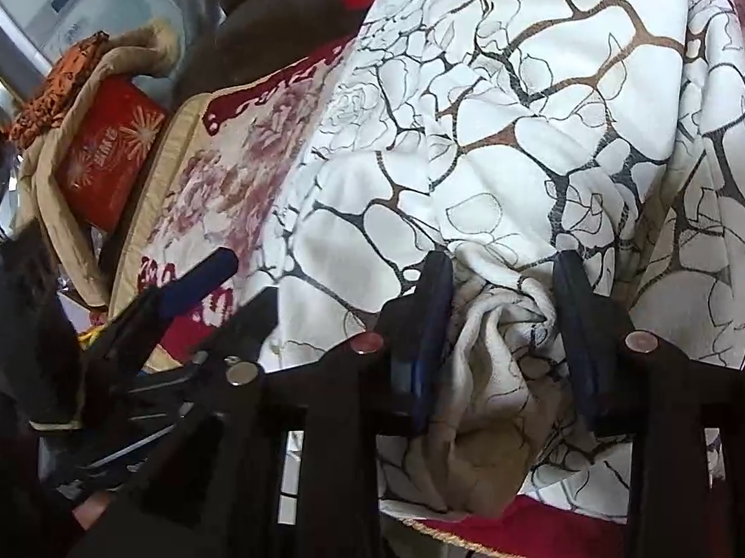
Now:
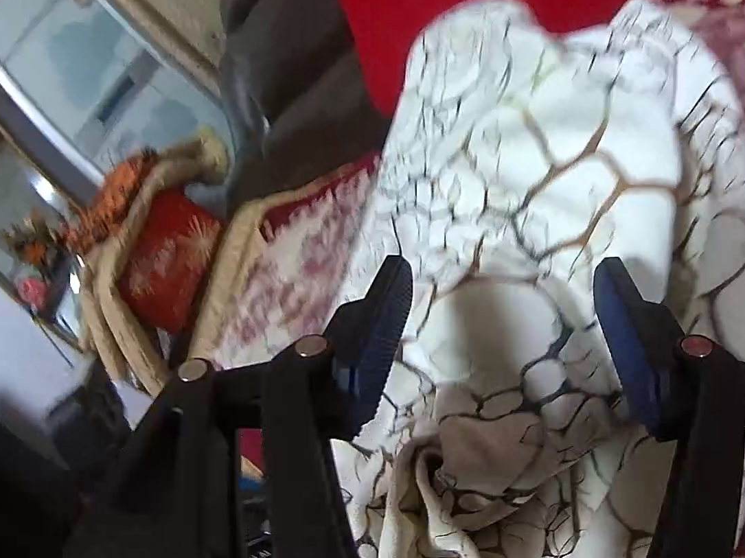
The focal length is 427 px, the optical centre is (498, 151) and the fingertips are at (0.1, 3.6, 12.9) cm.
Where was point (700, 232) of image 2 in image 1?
[694, 91]
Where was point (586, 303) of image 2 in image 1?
[588, 141]
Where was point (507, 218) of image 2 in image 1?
[501, 64]
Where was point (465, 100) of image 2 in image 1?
out of view
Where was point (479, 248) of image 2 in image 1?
[468, 91]
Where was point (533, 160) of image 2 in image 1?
[554, 5]
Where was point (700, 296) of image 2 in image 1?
[704, 135]
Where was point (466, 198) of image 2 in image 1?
[457, 47]
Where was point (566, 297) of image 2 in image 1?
[565, 136]
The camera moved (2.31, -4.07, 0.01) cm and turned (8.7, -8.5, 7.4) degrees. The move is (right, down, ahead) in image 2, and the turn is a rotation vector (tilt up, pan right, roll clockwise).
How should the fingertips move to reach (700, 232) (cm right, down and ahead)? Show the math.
In image 1: (694, 91)
Lens distortion: too large to triangulate
Estimated depth ~ 12.9 cm
Right of the camera ~ 6.7 cm
Down from the camera ~ 2.7 cm
From the fingertips = (right, down, depth) - fingertips = (6.7, 2.7, 12.9) - (0.1, 3.6, 12.9) = (6.6, -0.9, 0.0) cm
Is that point where the fingertips would close? no
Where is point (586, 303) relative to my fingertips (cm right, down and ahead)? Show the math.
In image 1: (588, 141)
Lens distortion: too large to triangulate
Estimated depth ~ 12.7 cm
Right of the camera ~ 2.8 cm
Down from the camera ~ 4.8 cm
From the fingertips = (right, down, depth) - fingertips = (2.8, 4.8, 12.7) - (0.1, 3.6, 12.9) = (2.7, 1.2, -0.2) cm
Is that point where the fingertips would close? maybe
